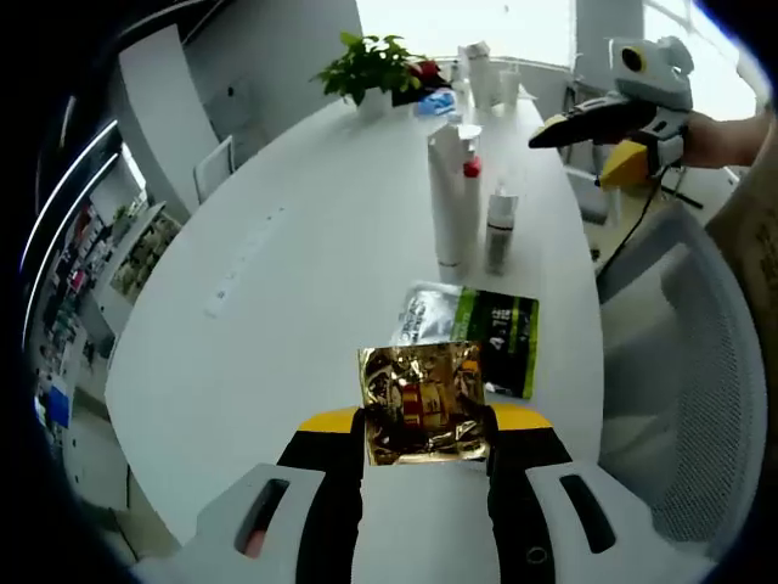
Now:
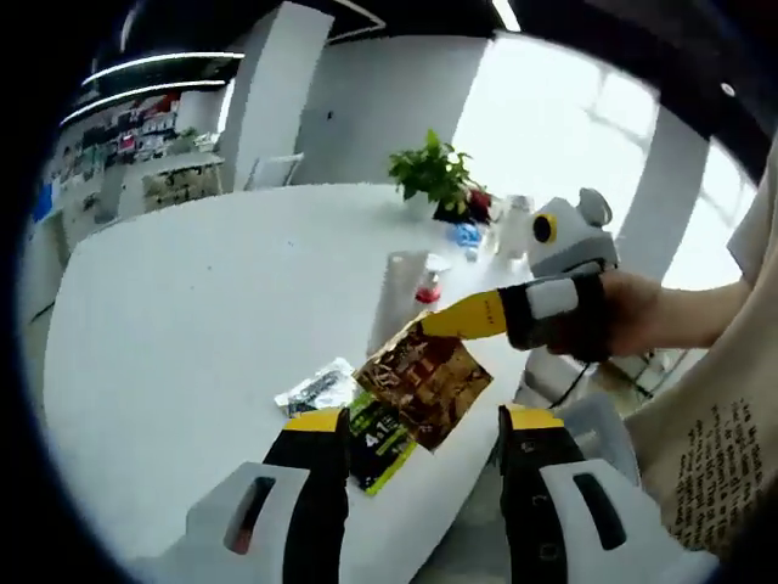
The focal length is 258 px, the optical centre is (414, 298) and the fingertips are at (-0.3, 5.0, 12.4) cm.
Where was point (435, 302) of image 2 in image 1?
[481, 173]
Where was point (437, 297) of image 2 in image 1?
[480, 167]
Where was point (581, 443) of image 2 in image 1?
[674, 257]
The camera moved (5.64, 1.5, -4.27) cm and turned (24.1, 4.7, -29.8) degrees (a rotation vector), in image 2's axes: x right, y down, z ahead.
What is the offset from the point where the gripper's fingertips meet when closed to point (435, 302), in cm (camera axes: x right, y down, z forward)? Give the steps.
Match in image 1: (481, 173)
Lens distortion: too large to triangulate
Depth: about 32.4 cm
Right of the camera = (x - centre x) * depth / focal length = (435 - 414) * 32.4 / 258 = 2.6 cm
Down from the camera = (y - centre y) * depth / focal length = (302 - 298) * 32.4 / 258 = 0.5 cm
From the fingertips = (right, down, depth) - fingertips = (2.6, 0.5, 32.4) - (-0.3, 5.0, 12.4) = (2.9, -4.5, 20.0) cm
Between the fingers? no
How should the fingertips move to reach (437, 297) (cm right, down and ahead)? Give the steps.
Match in image 1: (480, 167)
Lens distortion: too large to triangulate
Depth: about 32.2 cm
Right of the camera = (x - centre x) * depth / focal length = (437 - 414) * 32.2 / 258 = 2.9 cm
Down from the camera = (y - centre y) * depth / focal length = (297 - 298) * 32.2 / 258 = -0.1 cm
From the fingertips = (right, down, depth) - fingertips = (2.9, -0.1, 32.2) - (-0.3, 5.0, 12.4) = (3.2, -5.1, 19.8) cm
Between the fingers? no
